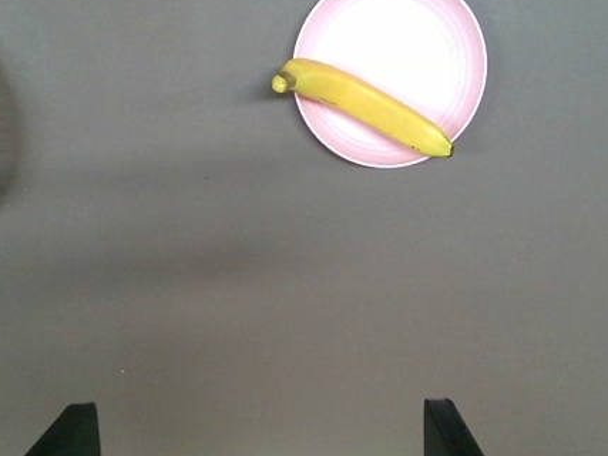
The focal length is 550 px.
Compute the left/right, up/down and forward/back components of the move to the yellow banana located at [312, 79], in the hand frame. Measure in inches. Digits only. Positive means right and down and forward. +1.1, -5.6, +15.8
